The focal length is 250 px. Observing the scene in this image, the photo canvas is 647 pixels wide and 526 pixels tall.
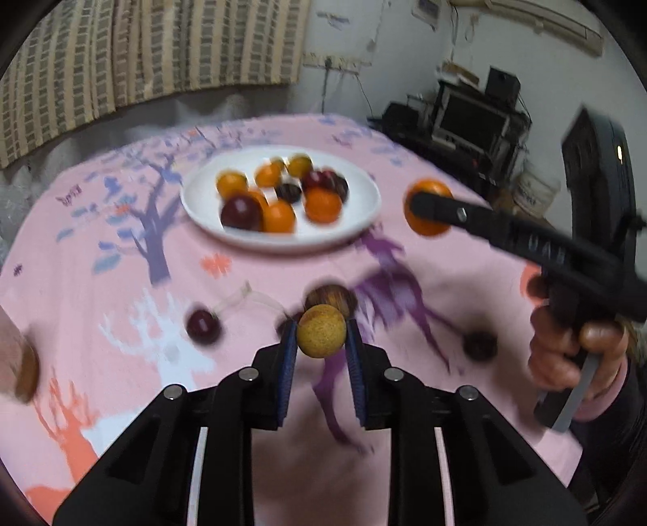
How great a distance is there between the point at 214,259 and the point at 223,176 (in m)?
0.12

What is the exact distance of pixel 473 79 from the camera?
929 mm

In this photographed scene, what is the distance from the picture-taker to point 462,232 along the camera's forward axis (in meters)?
0.32

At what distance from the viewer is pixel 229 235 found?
0.682ft

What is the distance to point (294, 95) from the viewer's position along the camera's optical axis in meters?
0.96

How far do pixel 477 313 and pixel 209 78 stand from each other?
1.04 m

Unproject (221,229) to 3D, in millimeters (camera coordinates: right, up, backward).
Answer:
(-88, 33, -209)

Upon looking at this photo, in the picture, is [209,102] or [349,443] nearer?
[349,443]

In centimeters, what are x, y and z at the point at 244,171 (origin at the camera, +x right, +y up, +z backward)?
(-11.5, 14.3, -34.5)

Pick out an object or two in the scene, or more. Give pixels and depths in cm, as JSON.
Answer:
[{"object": "small yellow fruit", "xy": [322, 331], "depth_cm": 10.7}, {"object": "plate", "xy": [364, 202], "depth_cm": 30.9}, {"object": "brown wrinkled fruit", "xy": [334, 297], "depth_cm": 19.0}, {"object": "small dark fruit", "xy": [480, 345], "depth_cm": 17.6}, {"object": "dark cherry", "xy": [203, 326], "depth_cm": 15.7}]

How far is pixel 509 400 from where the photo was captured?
0.15m

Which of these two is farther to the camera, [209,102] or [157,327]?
[209,102]

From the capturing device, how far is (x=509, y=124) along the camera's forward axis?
2.810 feet

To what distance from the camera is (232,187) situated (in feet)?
0.92

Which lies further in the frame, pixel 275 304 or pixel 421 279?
pixel 421 279

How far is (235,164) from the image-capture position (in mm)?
342

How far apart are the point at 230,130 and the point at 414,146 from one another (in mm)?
919

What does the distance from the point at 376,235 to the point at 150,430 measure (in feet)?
0.91
